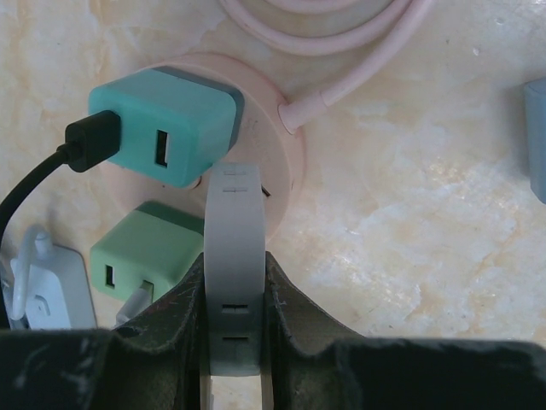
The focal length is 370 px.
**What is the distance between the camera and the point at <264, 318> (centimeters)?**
11.3 centimetres.

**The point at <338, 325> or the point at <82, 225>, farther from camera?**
The point at <82, 225>.

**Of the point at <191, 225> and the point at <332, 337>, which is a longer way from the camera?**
The point at <191, 225>.

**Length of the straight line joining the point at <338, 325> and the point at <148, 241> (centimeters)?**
11.4 centimetres.

